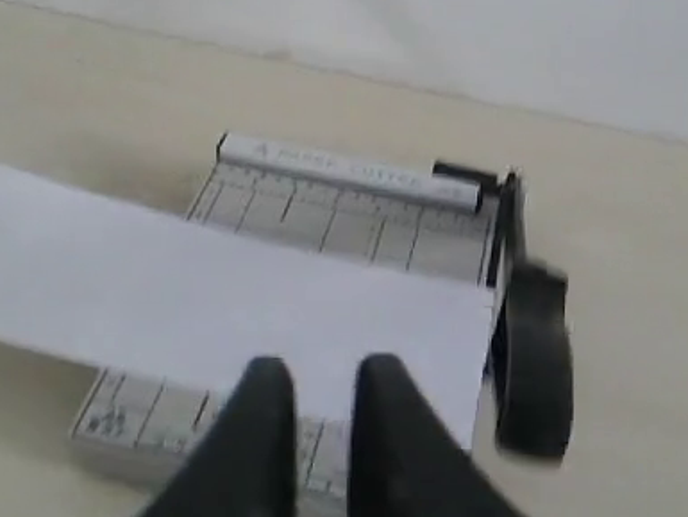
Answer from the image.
Q: Estimate how far from the lens the spot at pixel 215,321 is.
A: About 46 centimetres from the camera.
Q: Given the spot at pixel 310,154 and the spot at pixel 451,371, return the one farther from the camera.
A: Probably the spot at pixel 310,154.
Q: What's the camera's distance to the spot at pixel 274,321?
A: 46 centimetres or so.
Q: Please report how much more distance separates the camera from the spot at pixel 363,49 than from the spot at pixel 260,240.
A: Approximately 15 centimetres.
Q: Give the depth of the spot at pixel 188,183 relative to the camera.
A: 57 centimetres.
Q: What distance is there between the spot at pixel 310,154 and the spot at pixel 451,371?
A: Close to 17 centimetres.
Q: For the log: distance between the spot at pixel 260,240 and the spot at pixel 274,321?
A: Roughly 5 centimetres.
